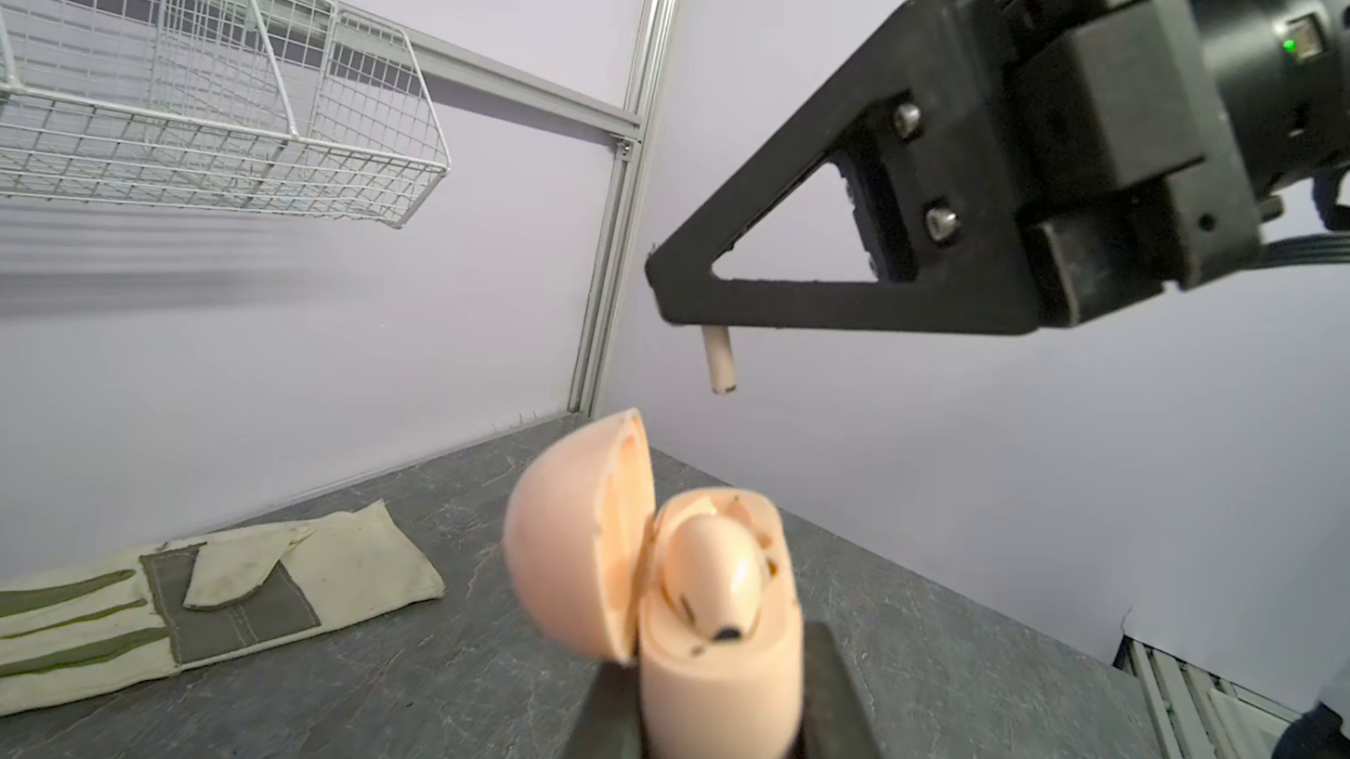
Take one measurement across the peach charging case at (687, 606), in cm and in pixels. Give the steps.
Physical size ≈ 2.6 cm
Edges: (613, 661), (783, 537)
Size in the image = √((783 − 613)² + (661 − 537)²) = 210 px
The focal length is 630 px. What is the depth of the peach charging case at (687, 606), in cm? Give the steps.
Distance from the camera = focal length × physical size ÷ size in the image = 630 × 2.6 ÷ 210 = 7.8 cm
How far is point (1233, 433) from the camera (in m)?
0.632
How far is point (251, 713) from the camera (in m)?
0.358
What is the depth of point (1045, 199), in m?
0.121
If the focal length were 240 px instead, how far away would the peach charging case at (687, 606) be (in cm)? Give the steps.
Distance from the camera = focal length × physical size ÷ size in the image = 240 × 2.6 ÷ 210 = 3.0 cm
